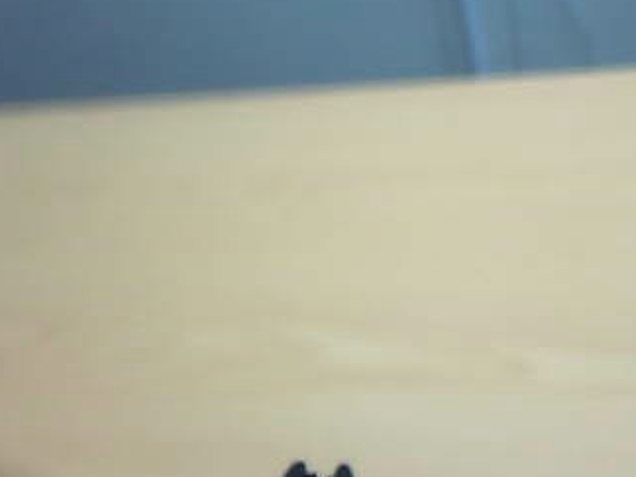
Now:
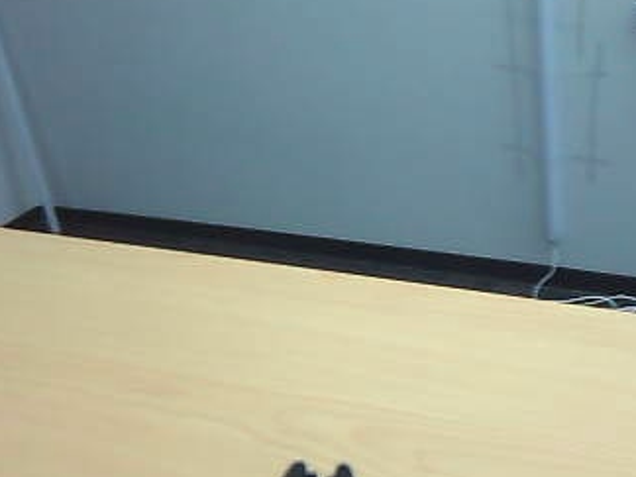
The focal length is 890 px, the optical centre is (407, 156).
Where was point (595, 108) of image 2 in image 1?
[512, 7]
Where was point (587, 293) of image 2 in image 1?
hidden
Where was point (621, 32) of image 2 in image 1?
out of view
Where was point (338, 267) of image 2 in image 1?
hidden
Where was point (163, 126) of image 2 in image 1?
[98, 88]
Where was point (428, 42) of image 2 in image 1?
out of view
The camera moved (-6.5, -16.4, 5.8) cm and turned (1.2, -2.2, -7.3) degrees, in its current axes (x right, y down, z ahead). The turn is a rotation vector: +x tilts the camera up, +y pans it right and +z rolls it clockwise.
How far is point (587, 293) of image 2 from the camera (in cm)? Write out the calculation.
Match in image 1: hidden, so can't triangulate
Depth ≈ 224.2 cm
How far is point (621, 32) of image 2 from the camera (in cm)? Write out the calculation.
Match in image 1: out of view, so can't triangulate
Depth ≈ 196.4 cm
